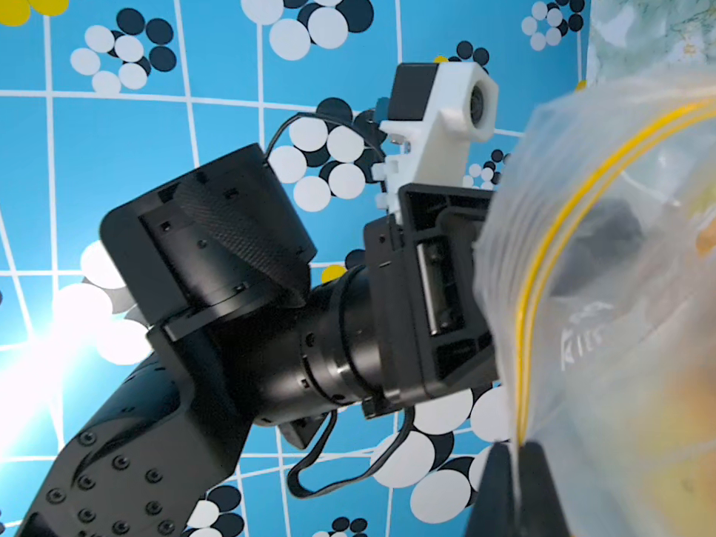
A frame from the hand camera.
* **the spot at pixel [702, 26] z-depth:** 9.6 in
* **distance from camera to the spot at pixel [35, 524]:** 10.5 in
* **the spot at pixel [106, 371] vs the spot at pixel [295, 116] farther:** the spot at pixel [106, 371]
